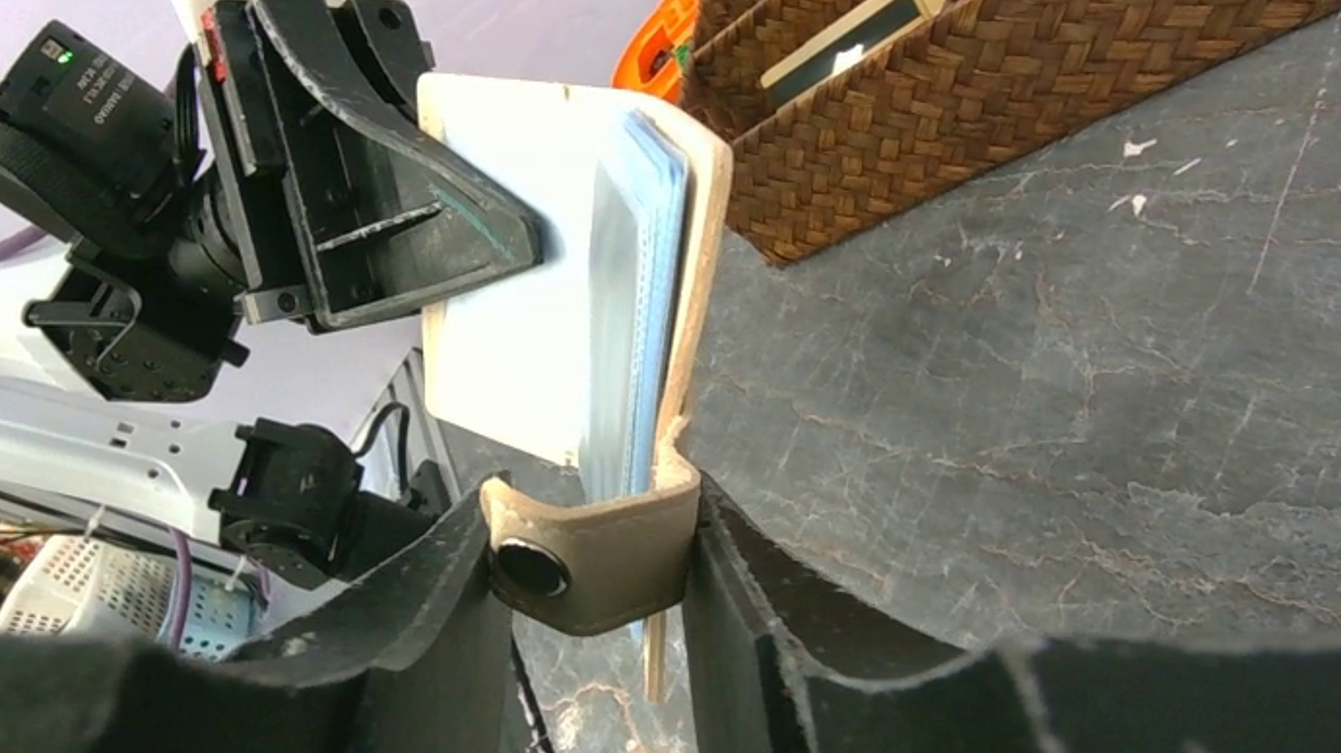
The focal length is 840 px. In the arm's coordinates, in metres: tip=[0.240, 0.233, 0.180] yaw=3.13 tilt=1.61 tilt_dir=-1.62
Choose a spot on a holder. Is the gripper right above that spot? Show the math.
Holder: pixel (554, 294)
Going straight down, the gripper lands at: (1055, 724)
Gap right in the picture ≈ -0.025 m
Gap up in the picture ≈ 0.078 m
Picture right, in the arm's axes = (cos(yaw), sin(yaw)) = (cos(3.13), sin(3.13)) = (-1.000, 0.012)
Picture up, in the arm's axes = (-sin(yaw), cos(yaw)) = (-0.012, -1.000)
Move = gap right × picture right + gap up × picture up = -0.025 × (-1.000, 0.012) + 0.078 × (-0.012, -1.000) = (0.024, -0.078) m
Goal = tip + move = (0.240, 0.233) + (0.024, -0.078) = (0.264, 0.155) m
Length of the move = √(0.024² + (-0.078)²) = 0.082 m
Lined up (within 0.02 m)? 0.082 ≥ 0.02, so no
